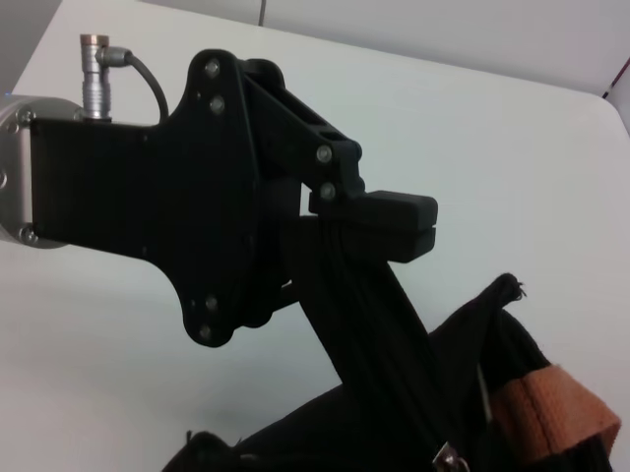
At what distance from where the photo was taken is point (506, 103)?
24.57 inches

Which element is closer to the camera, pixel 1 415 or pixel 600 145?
pixel 1 415

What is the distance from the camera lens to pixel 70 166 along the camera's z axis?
19.2 cm

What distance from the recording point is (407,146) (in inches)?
21.50

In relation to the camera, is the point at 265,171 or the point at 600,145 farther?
the point at 600,145

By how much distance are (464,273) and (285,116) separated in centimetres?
33.7

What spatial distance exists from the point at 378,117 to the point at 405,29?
0.459ft

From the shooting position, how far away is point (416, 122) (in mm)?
571

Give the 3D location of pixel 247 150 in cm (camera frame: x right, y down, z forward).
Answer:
(-2.0, -2.3, 16.0)

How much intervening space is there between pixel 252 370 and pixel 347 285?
9.52 inches

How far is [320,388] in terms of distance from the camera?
1.245 ft

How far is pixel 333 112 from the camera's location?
21.79 inches

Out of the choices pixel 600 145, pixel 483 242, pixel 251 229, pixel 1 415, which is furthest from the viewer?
pixel 600 145

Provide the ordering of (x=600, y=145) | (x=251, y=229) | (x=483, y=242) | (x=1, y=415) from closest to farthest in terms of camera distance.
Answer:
1. (x=251, y=229)
2. (x=1, y=415)
3. (x=483, y=242)
4. (x=600, y=145)

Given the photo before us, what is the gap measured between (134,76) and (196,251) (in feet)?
1.312

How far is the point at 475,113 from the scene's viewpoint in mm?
601

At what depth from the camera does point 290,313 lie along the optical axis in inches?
16.08

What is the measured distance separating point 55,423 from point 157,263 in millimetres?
203

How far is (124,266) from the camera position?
1.322 ft

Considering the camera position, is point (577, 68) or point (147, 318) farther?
point (577, 68)

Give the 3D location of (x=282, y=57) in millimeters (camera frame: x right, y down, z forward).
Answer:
(-39, -177, 589)

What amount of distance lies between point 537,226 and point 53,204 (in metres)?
0.422

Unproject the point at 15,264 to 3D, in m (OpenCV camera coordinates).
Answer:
(-0.196, 0.017, 0.386)
